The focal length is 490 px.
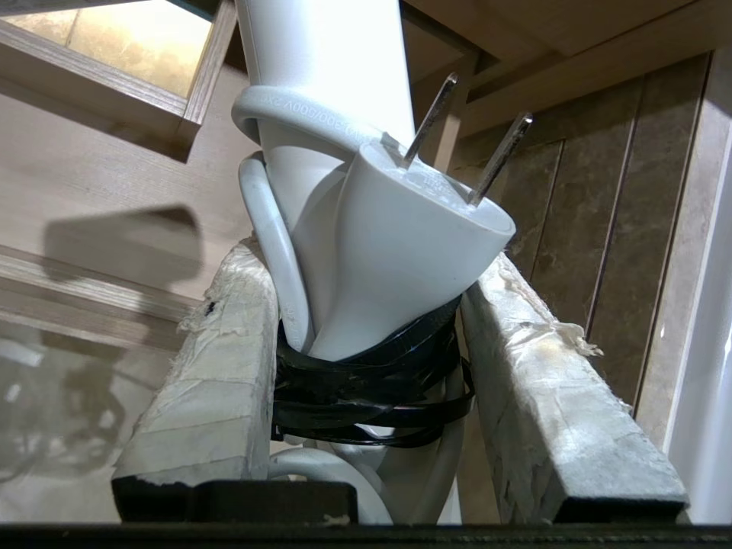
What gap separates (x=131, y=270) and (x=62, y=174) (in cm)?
12.3

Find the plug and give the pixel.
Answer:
(402, 244)

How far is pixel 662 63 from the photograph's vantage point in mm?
482

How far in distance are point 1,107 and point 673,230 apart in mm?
650

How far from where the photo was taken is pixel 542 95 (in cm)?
57.5

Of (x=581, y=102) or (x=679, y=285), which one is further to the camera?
(x=581, y=102)

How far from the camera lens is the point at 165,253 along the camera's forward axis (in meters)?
0.551

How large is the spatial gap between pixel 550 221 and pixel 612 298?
12.4 cm

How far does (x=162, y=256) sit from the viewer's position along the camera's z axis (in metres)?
0.549

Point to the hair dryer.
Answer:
(326, 69)

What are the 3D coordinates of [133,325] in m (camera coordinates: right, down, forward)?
(-0.185, 0.041, 0.376)

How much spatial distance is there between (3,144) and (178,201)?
18.1 centimetres

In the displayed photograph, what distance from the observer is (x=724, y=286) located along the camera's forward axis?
44.3cm

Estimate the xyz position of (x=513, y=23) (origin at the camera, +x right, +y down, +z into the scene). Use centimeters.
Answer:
(13.6, -23.3, 46.5)

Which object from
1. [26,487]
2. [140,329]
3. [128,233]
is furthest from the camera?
[26,487]

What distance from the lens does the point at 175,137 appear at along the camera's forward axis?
1.679 feet

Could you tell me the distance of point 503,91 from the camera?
22.87 inches

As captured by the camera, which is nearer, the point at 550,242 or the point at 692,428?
the point at 692,428

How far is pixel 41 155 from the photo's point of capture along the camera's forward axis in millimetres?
489
